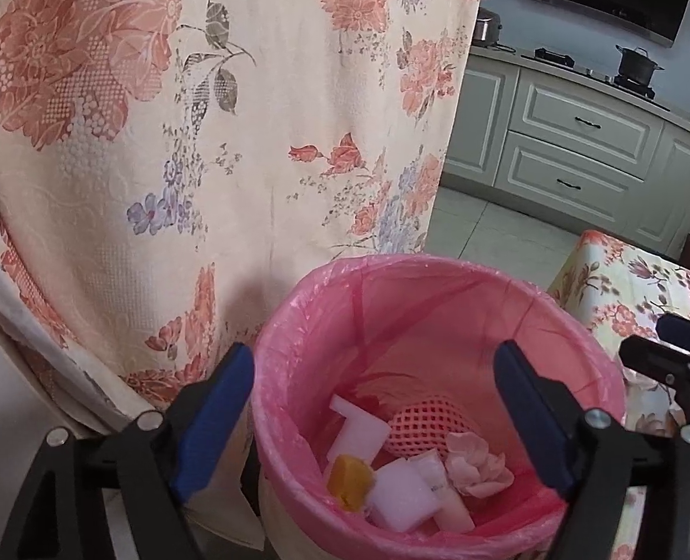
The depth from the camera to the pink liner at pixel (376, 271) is 294 millimeters.
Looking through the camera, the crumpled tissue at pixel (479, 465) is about 299 millimeters away.
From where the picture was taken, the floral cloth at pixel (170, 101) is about 147 millimeters away.
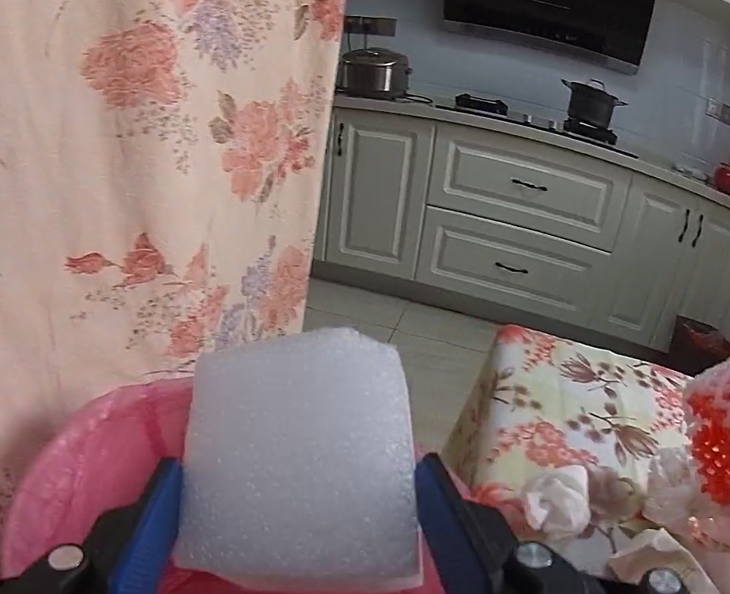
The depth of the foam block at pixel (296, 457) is 103 millimeters.
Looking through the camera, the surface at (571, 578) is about 65 millimeters away.
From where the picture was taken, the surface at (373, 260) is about 1934 millimeters away.
